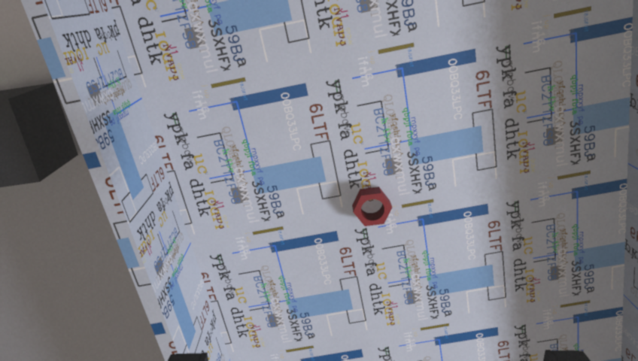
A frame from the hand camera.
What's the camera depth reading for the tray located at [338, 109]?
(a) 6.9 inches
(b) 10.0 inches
(a) 6.9 inches
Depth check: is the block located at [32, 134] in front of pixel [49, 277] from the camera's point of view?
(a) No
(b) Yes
(b) Yes
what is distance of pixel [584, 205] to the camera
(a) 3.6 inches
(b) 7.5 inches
(b) 7.5 inches
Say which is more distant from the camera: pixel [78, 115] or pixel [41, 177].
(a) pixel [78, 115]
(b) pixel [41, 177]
(b) pixel [41, 177]
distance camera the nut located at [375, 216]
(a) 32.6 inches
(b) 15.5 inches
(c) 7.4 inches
(c) 7.4 inches
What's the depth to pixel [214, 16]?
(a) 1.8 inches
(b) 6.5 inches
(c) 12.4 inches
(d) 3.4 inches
(b) 6.5 inches
